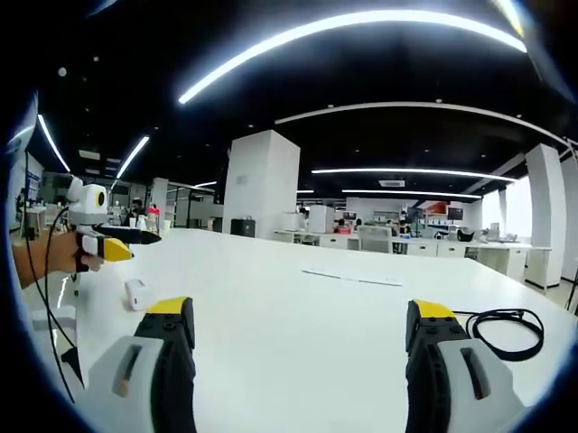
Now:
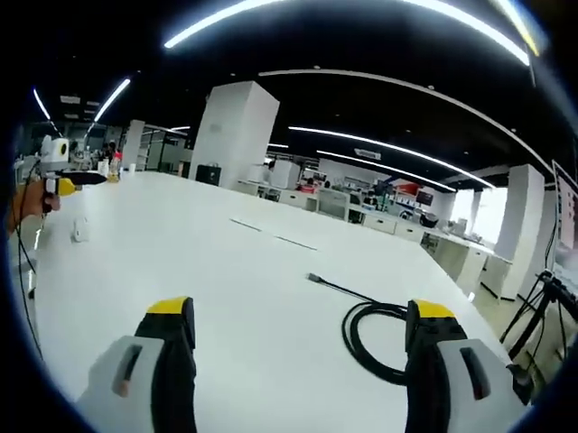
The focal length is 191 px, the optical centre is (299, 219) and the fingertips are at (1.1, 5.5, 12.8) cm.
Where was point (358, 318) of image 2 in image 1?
[476, 328]
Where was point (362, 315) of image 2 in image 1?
[477, 324]
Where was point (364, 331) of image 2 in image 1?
[484, 336]
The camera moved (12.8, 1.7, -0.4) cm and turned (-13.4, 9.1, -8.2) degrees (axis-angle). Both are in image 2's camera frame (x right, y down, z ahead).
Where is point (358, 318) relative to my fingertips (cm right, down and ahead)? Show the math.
Same point in image 1: (476, 328)
Lens distortion: too large to triangulate
Estimated depth: about 22.0 cm
Right of the camera: about 7.7 cm
Down from the camera: about 13.2 cm
From the fingertips = (right, down, depth) - fingertips = (7.7, 13.2, 22.0) - (1.1, 5.5, 12.8) = (6.6, 7.7, 9.2) cm
Would closing now pinch that exact spot? no
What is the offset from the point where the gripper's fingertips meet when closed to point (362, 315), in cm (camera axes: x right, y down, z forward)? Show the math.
Same point in image 1: (477, 324)
Lens distortion: too large to triangulate
Estimated depth: about 23.1 cm
Right of the camera: about 8.7 cm
Down from the camera: about 13.3 cm
From the fingertips = (right, down, depth) - fingertips = (8.7, 13.3, 23.1) - (1.1, 5.5, 12.8) = (7.6, 7.8, 10.3) cm
Would closing now pinch that exact spot? no
